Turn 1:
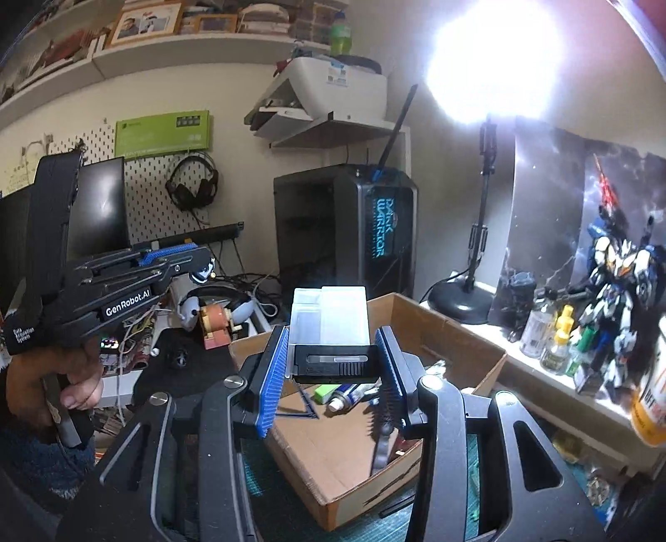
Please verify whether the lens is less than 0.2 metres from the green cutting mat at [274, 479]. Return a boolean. false
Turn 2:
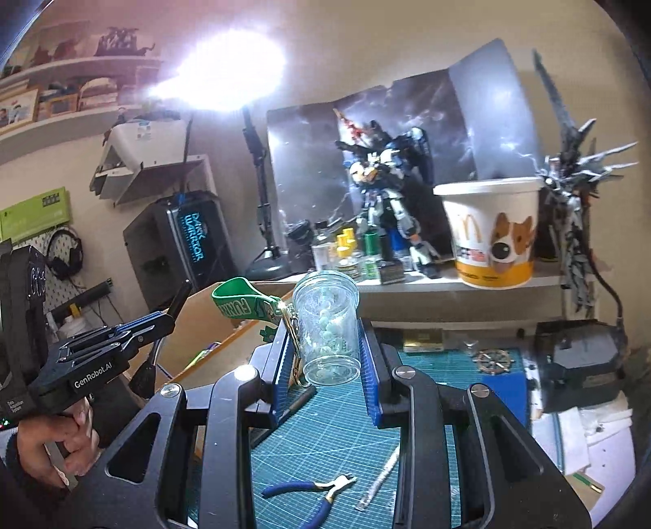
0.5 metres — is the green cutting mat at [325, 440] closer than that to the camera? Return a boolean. true
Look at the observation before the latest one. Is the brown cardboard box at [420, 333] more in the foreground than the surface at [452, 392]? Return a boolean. false
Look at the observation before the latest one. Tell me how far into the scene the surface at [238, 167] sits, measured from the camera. about 0.88 metres
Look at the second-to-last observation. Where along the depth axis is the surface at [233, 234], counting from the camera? about 0.92 metres
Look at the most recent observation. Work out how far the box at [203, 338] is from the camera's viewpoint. about 0.54 metres
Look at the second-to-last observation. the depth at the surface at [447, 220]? about 0.59 metres
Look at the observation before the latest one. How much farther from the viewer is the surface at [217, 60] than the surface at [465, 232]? about 0.12 metres
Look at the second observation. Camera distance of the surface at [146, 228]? about 0.63 metres
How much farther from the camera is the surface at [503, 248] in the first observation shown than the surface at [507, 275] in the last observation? 0.20 metres
